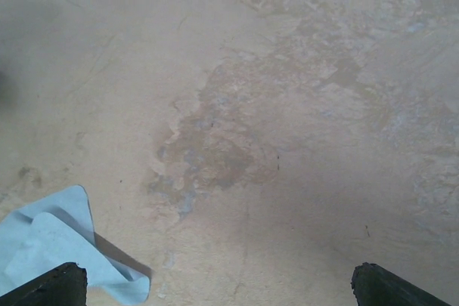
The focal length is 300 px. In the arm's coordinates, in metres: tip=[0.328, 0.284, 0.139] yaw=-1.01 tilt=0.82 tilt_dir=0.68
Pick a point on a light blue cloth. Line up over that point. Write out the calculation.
Light blue cloth: at (46, 234)
Where the gripper would land: (241, 285)
Error right in the picture ≈ -0.159 m
Error up in the picture ≈ 0.037 m
Picture right, in the arm's axes = (cos(yaw), sin(yaw)) = (cos(-1.01), sin(-1.01)) = (0.532, -0.847)
Picture up, in the arm's axes = (-sin(yaw), cos(yaw)) = (0.847, 0.532)
Move = error right × picture right + error up × picture up = -0.159 × (0.532, -0.847) + 0.037 × (0.847, 0.532) = (-0.053, 0.154) m
Goal = tip + move = (0.328, 0.284) + (-0.053, 0.154) = (0.275, 0.438) m
Length of the move = √((-0.053)² + 0.154²) = 0.163 m
Lined up before the move (within 0.02 m)? 0.163 ≥ 0.02, so no
